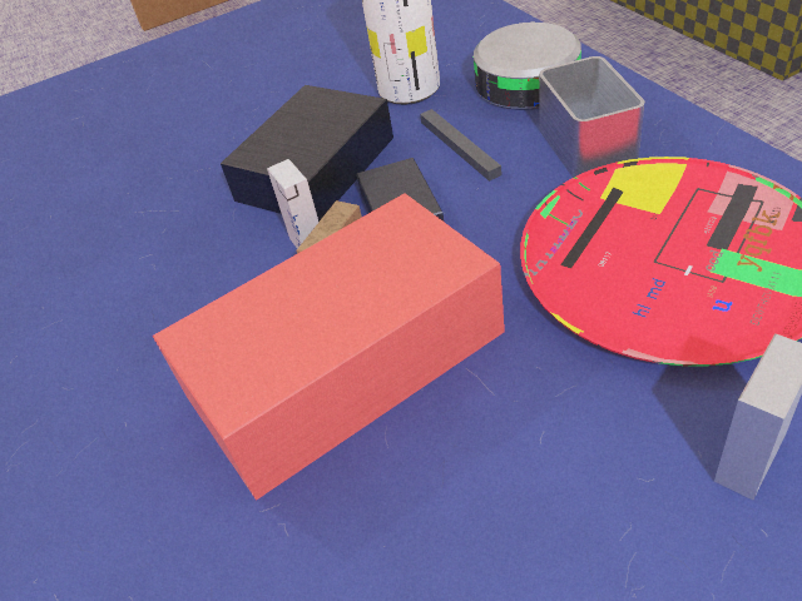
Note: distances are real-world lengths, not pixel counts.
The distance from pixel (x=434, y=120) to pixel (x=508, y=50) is 83 mm.
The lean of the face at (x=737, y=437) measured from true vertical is 0 degrees.
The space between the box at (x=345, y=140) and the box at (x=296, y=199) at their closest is 8 mm.
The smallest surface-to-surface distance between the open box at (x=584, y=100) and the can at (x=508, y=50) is 19 mm.
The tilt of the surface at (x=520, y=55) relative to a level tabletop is 0 degrees.
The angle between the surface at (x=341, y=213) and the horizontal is 1 degree.
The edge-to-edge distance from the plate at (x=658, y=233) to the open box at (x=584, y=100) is 7 mm.
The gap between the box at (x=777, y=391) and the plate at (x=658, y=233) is 26 mm.
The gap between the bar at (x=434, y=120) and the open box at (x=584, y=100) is 44 mm.
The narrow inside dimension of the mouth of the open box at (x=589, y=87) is 45 mm.
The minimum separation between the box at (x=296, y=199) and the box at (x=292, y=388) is 51 mm.
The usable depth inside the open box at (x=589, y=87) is 45 mm.
